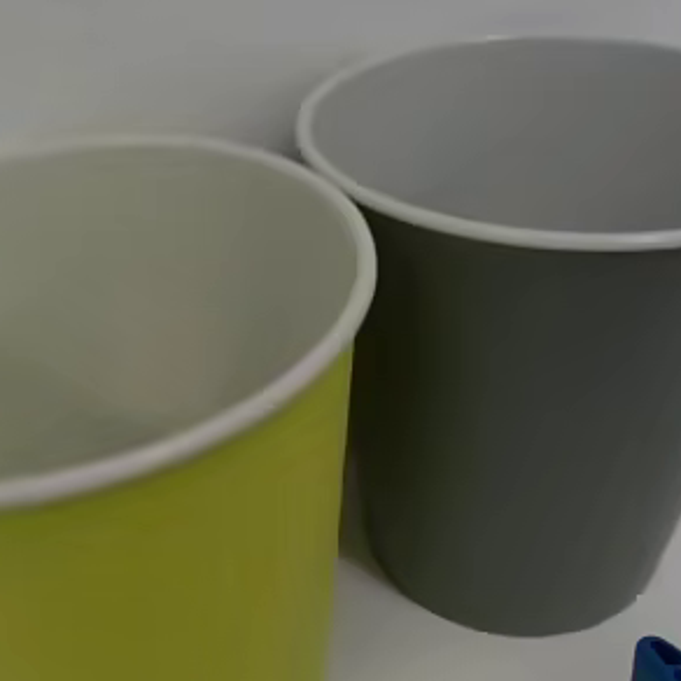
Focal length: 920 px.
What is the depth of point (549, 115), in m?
0.44
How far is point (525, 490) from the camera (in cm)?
37.3
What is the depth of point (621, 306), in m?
0.30
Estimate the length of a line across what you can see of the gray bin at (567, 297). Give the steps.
Actual span ≈ 26.2 cm
Edge pixels: (554, 41), (648, 579)
Span in the image = √((648 − 554)² + (579 − 41)²) = 546 px
